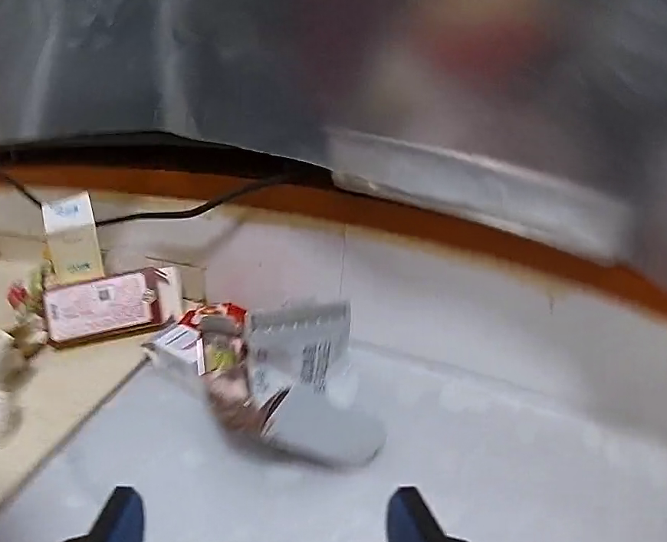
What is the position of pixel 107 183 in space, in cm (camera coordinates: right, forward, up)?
(-23.9, 46.6, 10.4)

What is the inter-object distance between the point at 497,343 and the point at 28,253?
23.75 inches

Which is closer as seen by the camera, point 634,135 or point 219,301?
point 634,135

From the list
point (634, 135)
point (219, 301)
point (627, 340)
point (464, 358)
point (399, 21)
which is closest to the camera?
point (634, 135)

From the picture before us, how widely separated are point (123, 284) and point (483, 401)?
35.1 cm

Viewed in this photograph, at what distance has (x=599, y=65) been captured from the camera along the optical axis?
0.800ft

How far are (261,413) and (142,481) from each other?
10.6 centimetres

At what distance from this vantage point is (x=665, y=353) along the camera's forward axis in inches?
13.32

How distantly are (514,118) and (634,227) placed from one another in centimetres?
10.5

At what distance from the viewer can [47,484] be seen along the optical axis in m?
0.265

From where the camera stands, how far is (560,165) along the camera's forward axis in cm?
28.3

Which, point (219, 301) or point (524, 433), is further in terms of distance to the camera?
point (219, 301)

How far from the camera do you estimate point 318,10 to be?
301mm

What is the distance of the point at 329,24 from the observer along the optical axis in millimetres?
304

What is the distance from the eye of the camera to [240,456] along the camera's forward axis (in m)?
0.315

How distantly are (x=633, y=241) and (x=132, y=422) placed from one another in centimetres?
39.4

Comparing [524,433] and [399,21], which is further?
[524,433]

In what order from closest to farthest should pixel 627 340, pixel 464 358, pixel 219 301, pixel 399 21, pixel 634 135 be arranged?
1. pixel 634 135
2. pixel 399 21
3. pixel 627 340
4. pixel 464 358
5. pixel 219 301

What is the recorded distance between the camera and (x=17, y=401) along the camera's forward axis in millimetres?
332

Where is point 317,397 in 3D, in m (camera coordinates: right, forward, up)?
(-0.010, 0.280, -0.077)

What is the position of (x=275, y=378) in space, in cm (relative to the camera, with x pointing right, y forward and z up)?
(-4.5, 35.8, -8.3)

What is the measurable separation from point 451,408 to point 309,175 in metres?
0.233

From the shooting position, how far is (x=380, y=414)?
1.203 feet
